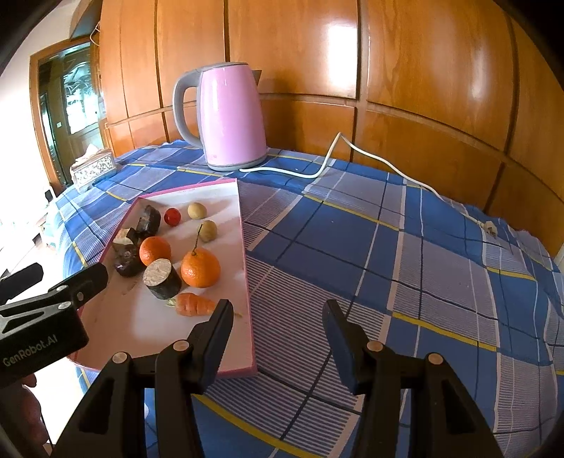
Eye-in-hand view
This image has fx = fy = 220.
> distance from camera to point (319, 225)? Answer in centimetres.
About 29.8 cm.
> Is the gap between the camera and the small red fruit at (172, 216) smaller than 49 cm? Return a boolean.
true
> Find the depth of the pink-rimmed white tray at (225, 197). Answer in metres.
Maybe 0.347 m.
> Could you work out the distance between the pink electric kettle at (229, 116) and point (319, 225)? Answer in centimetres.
About 28.6 cm.
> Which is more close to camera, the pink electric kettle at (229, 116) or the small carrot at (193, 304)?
It's the small carrot.
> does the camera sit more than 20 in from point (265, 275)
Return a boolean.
false
